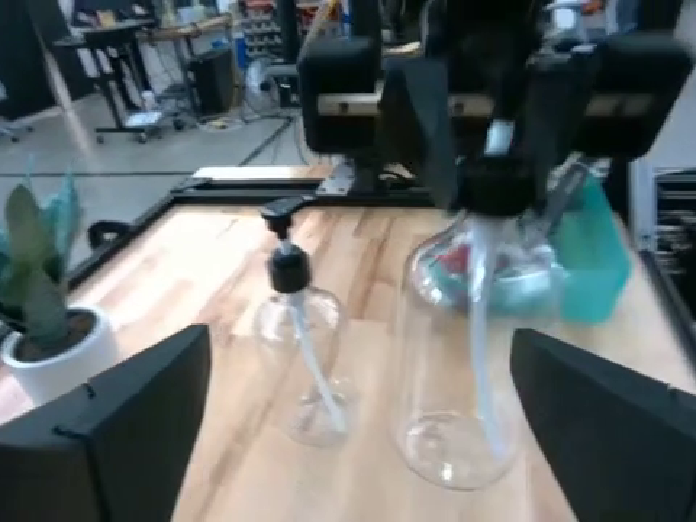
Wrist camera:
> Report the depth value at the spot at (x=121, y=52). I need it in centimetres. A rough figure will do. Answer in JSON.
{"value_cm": 444}
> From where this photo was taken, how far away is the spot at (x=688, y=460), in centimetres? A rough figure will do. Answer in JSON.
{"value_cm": 6}
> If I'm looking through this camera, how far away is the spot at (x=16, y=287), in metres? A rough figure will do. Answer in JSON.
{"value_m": 0.39}
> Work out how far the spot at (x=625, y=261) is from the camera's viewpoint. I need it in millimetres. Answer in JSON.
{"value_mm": 509}
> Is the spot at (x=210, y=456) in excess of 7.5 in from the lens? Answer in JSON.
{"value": true}
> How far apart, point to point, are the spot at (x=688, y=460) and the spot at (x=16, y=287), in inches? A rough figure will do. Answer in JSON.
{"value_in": 18}
